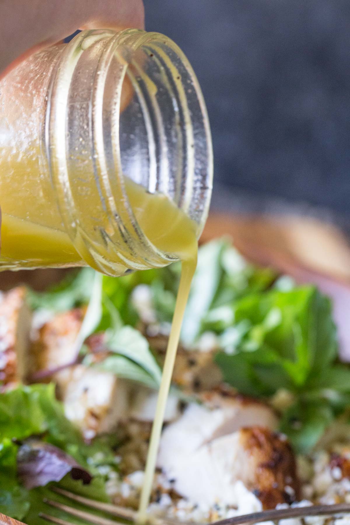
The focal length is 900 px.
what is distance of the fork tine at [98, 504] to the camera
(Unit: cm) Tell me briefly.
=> The depth of the fork tine at [98, 504] is 29.2 cm.
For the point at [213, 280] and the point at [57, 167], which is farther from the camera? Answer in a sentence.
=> Between the point at [57, 167] and the point at [213, 280], the one that lies farther from the camera is the point at [213, 280].
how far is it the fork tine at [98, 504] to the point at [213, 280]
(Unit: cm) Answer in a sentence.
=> The real-world distance between the fork tine at [98, 504] and the point at [213, 280] is approximately 13.5 cm.
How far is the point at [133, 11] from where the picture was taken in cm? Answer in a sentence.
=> Judging by eye, the point at [133, 11] is 28.9 cm from the camera.
